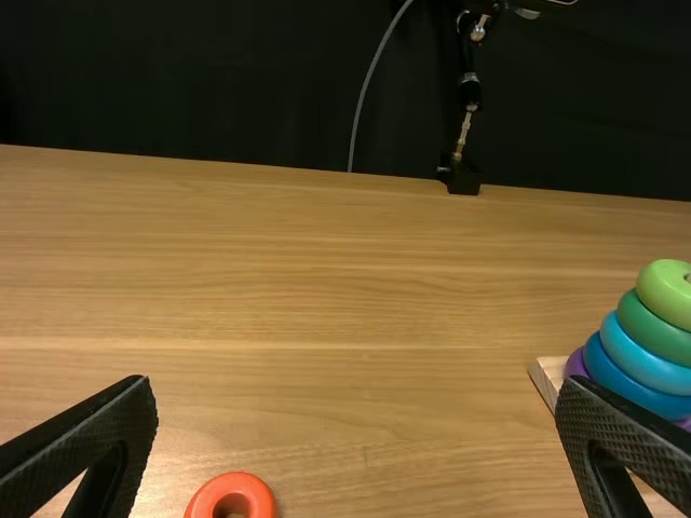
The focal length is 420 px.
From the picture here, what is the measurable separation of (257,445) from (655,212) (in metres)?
0.709

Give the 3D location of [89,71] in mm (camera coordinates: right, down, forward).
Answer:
(-355, -253, 570)

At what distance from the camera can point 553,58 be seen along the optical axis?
2.175ft

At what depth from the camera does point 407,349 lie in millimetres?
327

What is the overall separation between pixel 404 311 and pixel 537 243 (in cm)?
23.9

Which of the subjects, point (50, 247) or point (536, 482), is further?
point (50, 247)

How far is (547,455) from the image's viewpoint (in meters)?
0.263

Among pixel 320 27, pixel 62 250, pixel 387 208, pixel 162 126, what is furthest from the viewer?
pixel 162 126

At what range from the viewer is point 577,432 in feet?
0.247

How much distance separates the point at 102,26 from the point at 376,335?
541 millimetres

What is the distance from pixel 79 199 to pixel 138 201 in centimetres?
5.9

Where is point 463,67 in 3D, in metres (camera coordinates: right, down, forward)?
(0.164, -0.272, 0.602)

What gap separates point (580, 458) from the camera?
0.074 metres

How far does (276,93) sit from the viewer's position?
0.611m

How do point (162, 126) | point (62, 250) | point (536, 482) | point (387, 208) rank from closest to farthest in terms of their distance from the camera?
point (536, 482), point (62, 250), point (387, 208), point (162, 126)

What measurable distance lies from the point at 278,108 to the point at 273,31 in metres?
0.101

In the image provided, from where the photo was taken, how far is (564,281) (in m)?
0.445

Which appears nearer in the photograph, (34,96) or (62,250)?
(62,250)

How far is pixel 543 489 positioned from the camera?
24.3 centimetres

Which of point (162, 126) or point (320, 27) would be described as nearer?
point (320, 27)

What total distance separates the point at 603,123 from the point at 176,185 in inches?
27.46

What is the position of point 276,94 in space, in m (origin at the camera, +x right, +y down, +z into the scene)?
(-0.105, -0.236, 0.612)

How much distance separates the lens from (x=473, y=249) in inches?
18.71
